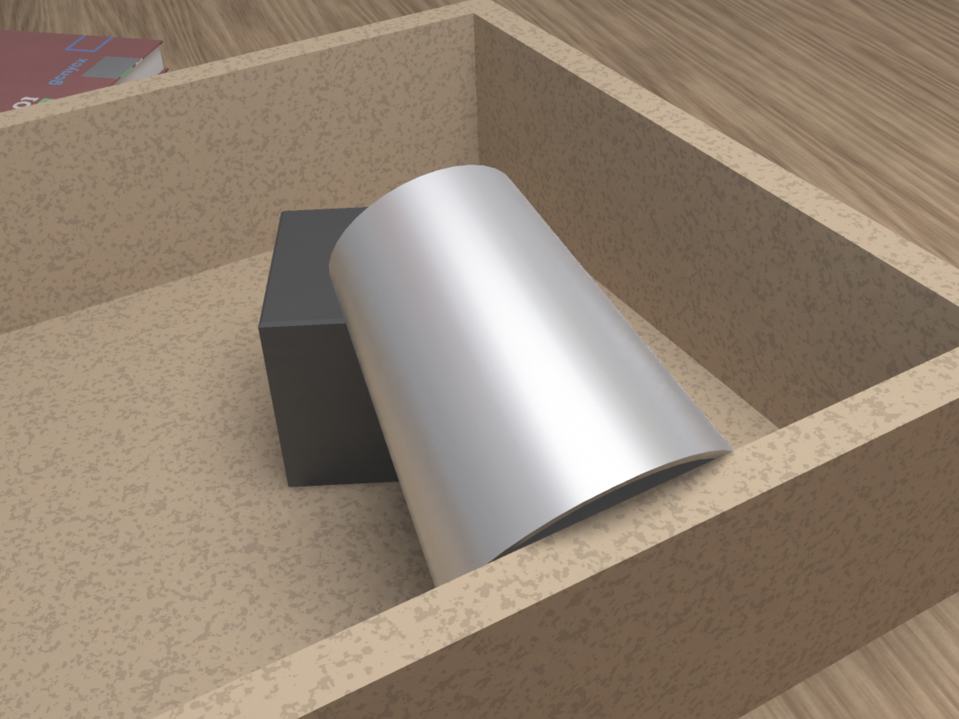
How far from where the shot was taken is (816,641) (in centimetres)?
26.1

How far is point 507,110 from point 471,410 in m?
0.227

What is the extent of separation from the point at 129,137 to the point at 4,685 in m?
0.184

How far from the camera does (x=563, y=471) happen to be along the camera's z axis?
0.205 meters

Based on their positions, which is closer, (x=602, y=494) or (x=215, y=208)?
(x=602, y=494)

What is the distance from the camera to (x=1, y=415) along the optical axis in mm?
353

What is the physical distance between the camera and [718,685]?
0.247 m

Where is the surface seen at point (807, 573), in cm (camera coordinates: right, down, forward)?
(7.0, 4.6, 24.1)

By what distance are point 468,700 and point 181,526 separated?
0.456 feet

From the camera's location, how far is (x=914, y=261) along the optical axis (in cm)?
27.5

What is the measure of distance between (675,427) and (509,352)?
3.5cm

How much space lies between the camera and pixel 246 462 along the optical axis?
33.2 centimetres

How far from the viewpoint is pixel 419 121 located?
429mm

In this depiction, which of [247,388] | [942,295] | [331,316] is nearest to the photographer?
[942,295]

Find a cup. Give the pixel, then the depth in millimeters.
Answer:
(502, 371), 217 millimeters

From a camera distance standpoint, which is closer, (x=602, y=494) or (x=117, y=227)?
(x=602, y=494)

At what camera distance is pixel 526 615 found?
0.195 m

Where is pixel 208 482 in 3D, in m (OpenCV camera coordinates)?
(-0.078, 0.036, 0.326)
